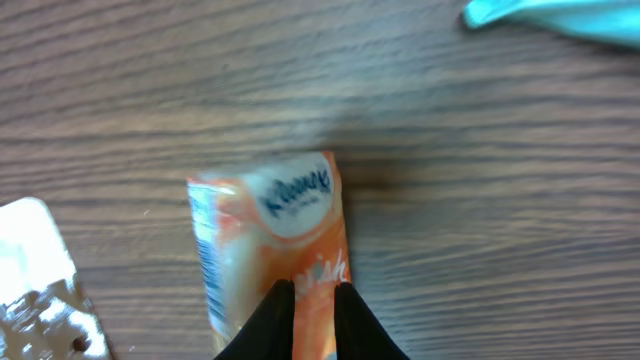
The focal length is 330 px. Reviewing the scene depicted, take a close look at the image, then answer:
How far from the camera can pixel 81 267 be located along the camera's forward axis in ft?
0.53

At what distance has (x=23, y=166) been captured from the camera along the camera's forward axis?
0.16 meters

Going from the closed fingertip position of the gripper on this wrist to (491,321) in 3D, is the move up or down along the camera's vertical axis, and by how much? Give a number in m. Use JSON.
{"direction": "down", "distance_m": 0.027}

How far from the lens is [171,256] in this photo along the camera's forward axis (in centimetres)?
15.4

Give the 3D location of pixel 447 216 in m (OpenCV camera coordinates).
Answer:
(0.055, 0.016, 0.136)

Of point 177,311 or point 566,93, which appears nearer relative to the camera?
point 566,93

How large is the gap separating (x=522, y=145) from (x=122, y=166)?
175mm

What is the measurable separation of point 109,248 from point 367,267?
0.410 feet

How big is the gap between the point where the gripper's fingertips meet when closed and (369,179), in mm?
60

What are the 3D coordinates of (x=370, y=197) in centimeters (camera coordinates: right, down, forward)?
(2.3, 0.8, 13.9)

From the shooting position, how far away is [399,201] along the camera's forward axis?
137 millimetres

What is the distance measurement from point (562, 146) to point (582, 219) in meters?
0.03

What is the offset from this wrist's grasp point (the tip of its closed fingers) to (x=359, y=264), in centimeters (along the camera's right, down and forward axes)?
(1.9, 0.3, 4.8)

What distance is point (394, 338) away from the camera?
145 millimetres

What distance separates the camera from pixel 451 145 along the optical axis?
13.2cm

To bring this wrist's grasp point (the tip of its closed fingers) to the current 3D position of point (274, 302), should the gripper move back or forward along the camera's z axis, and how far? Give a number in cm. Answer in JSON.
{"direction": "back", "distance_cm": 1.8}

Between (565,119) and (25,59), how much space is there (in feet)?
0.78

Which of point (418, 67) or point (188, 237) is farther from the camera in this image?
point (188, 237)

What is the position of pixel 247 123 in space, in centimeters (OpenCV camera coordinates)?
(-3.0, -2.4, 14.2)

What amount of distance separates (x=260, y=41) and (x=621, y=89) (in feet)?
0.47

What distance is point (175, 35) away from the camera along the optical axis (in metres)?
0.14

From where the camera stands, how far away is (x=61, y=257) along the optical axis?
0.528 ft

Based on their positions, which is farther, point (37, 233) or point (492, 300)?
point (37, 233)

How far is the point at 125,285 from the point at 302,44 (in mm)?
142

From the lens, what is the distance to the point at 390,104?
0.437 feet
